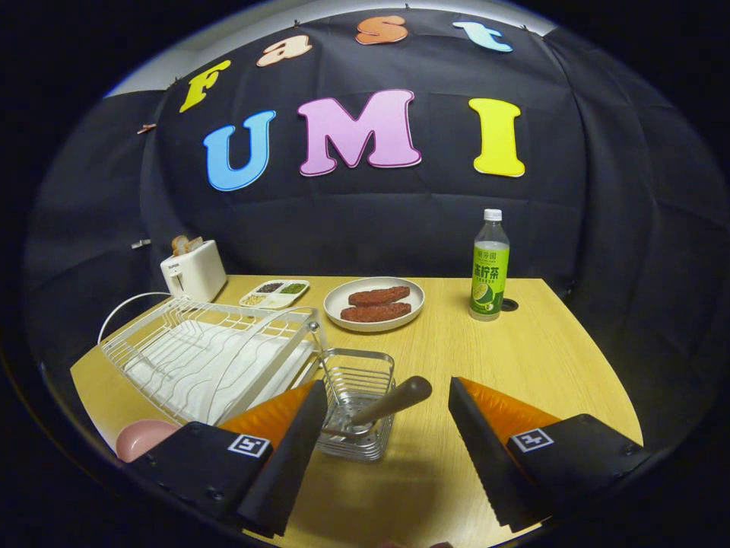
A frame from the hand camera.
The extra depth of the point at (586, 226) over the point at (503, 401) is 0.45 metres.
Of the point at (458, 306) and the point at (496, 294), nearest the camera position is the point at (496, 294).
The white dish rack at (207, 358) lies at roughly 0.36 metres from the camera.
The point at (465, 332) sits 0.37 metres from the camera.
